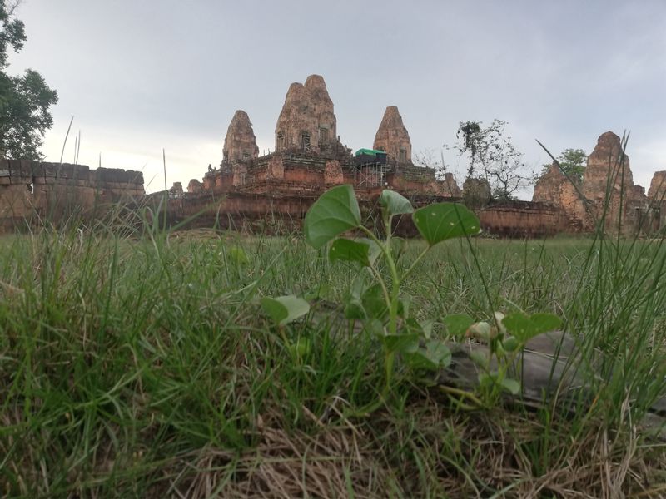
How long is the broad green leaf at (x=444, y=222) at its longest point, in centimeters? 6.3
